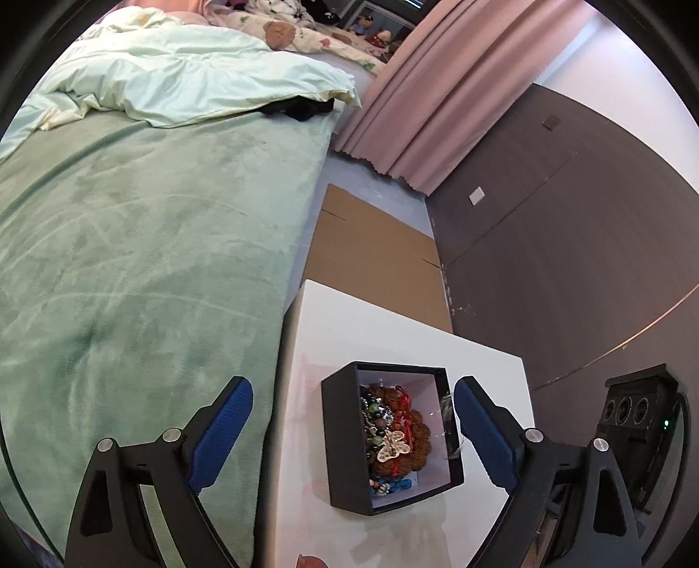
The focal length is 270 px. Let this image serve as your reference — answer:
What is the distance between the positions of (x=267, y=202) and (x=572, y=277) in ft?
2.99

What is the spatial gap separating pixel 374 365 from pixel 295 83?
24.38 inches

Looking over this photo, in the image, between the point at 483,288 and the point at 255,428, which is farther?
the point at 483,288

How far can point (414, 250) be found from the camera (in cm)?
130.9

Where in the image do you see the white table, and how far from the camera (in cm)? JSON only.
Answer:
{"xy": [480, 362], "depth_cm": 37.9}

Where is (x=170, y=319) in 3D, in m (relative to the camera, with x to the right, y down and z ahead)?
(-0.153, 0.013, 0.189)

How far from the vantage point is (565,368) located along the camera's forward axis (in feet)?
1.99

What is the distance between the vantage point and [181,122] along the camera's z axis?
0.31 meters

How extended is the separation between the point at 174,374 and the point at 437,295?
1168mm

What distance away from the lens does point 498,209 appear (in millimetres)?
1072

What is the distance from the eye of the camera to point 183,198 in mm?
254

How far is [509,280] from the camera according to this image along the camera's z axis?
3.039 ft

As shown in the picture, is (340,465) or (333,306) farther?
(333,306)

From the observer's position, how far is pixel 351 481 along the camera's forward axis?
16.3 cm

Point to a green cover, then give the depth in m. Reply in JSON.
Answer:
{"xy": [130, 284], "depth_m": 0.179}

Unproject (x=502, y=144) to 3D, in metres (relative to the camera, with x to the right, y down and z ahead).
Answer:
(0.831, -0.879, 1.121)

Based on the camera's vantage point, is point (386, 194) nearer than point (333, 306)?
No

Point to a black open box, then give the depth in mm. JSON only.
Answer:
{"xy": [344, 441], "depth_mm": 182}

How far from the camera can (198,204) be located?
0.858 ft

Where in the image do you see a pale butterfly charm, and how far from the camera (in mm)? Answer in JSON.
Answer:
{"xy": [393, 450], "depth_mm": 195}

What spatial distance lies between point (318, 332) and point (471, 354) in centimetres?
24.9
